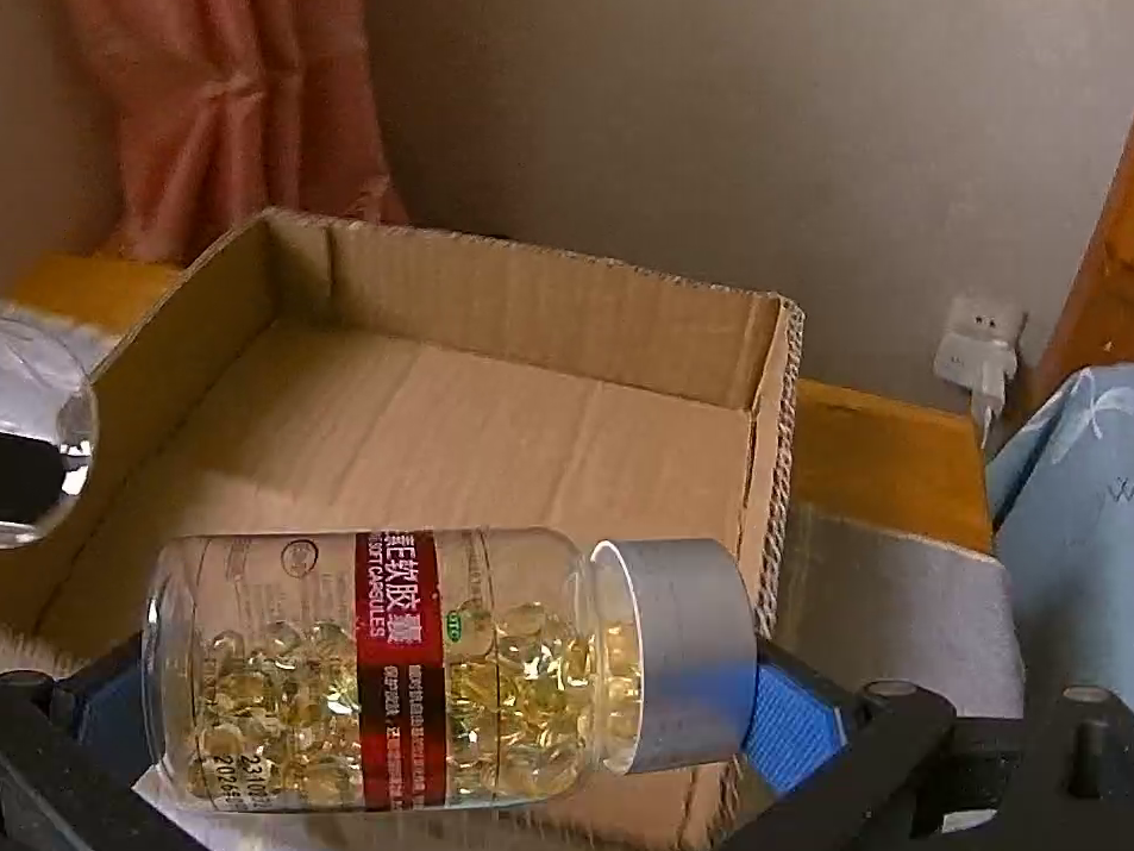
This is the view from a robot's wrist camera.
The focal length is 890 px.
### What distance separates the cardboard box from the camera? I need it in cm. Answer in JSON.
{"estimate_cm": 41.1}

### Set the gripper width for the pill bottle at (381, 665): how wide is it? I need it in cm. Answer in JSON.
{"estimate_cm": 3.8}

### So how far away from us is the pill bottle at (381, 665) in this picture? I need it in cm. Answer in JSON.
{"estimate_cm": 10.9}

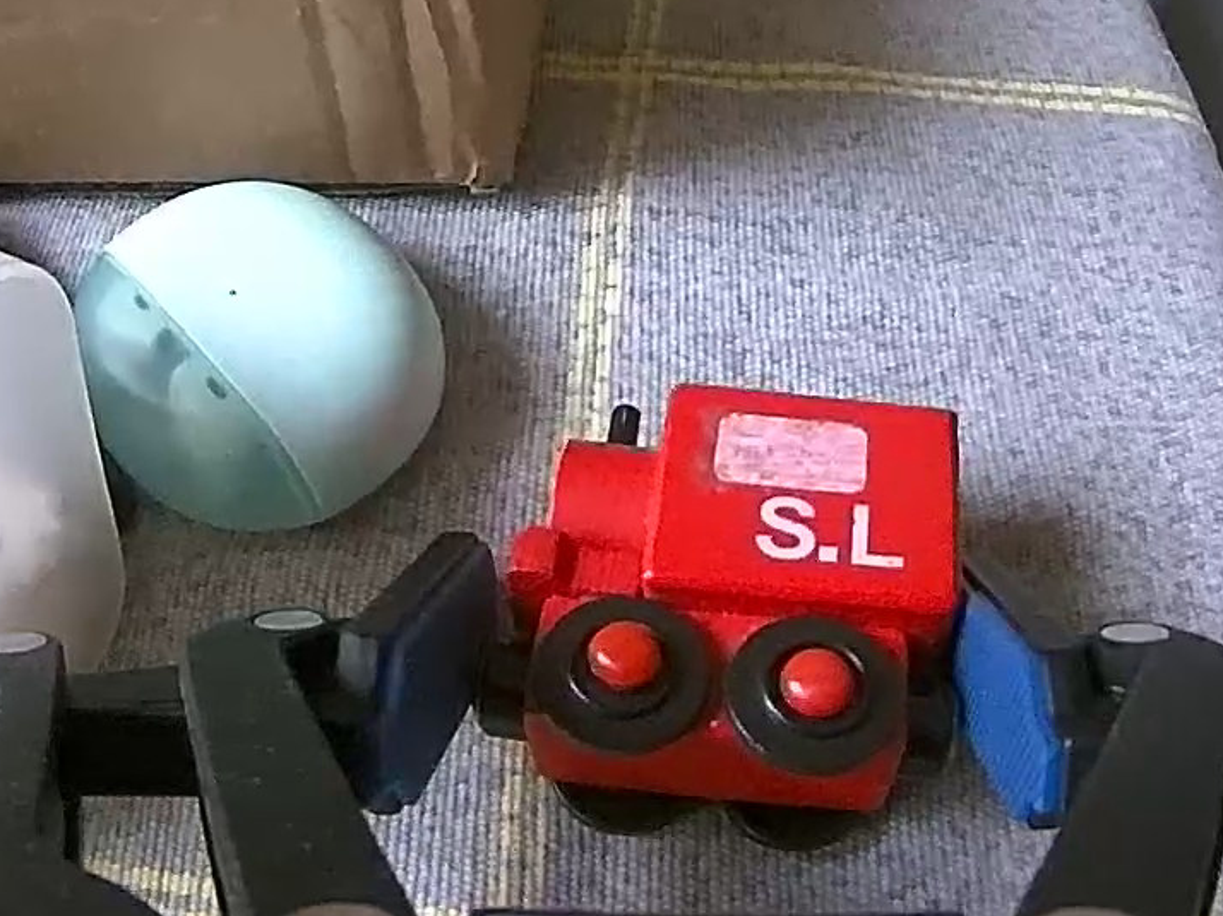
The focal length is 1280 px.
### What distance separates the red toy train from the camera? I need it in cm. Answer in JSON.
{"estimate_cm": 12.7}

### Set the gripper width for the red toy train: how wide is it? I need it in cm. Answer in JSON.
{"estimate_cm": 4.6}

